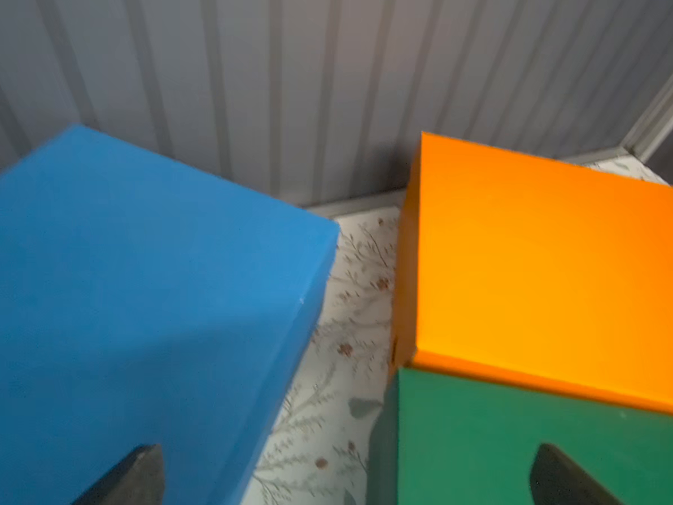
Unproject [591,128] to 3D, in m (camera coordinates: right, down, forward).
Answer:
(0.441, -0.201, 0.646)

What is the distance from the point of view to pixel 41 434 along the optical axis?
0.191 meters

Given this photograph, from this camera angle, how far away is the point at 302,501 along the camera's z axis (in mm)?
290

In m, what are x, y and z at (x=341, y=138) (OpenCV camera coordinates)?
(0.006, -0.131, 0.461)

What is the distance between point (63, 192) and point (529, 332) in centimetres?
35.8

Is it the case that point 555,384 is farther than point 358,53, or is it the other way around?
point 358,53

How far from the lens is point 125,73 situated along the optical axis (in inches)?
12.80

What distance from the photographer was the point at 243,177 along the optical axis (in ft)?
1.473

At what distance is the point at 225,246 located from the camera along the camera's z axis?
10.92 inches

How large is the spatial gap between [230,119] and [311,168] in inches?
4.73

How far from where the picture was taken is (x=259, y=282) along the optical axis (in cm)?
26.3

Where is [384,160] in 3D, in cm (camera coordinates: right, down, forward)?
(6.6, -11.8, 51.6)

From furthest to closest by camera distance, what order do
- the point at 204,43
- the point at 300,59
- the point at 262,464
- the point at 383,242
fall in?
the point at 383,242 → the point at 300,59 → the point at 204,43 → the point at 262,464

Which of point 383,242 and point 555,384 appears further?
point 383,242

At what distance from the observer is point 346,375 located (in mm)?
357

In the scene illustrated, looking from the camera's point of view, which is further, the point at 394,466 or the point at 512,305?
the point at 512,305

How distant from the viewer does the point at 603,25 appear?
0.491 metres

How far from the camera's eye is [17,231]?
0.263 m

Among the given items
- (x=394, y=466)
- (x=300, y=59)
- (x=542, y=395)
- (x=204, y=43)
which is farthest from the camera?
(x=300, y=59)

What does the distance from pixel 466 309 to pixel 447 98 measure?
0.306 meters

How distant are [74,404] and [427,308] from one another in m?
0.218

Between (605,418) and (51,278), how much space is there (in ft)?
1.184

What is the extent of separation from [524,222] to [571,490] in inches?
11.82
